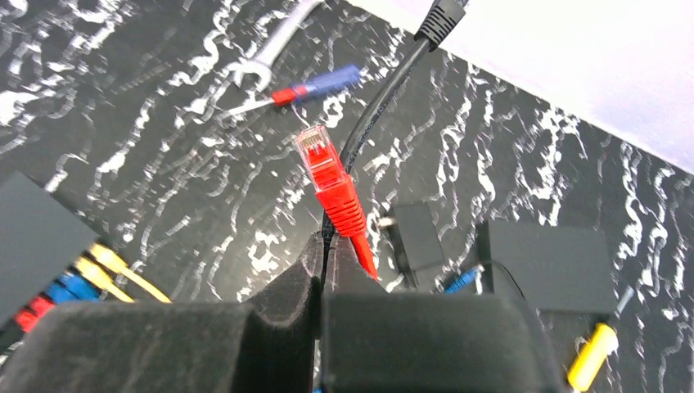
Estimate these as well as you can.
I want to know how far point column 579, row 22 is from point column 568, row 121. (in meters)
~0.144 meters.
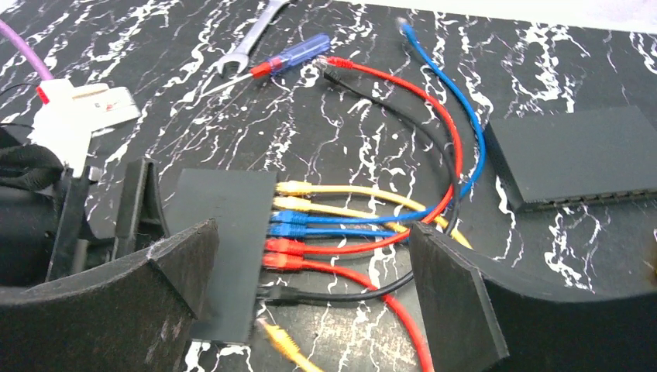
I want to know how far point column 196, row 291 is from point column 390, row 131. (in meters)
~0.307 meters.
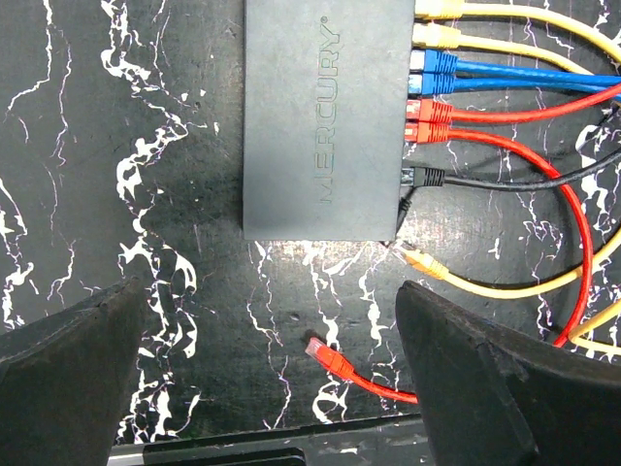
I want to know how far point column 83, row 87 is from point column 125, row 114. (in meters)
~0.030 meters.
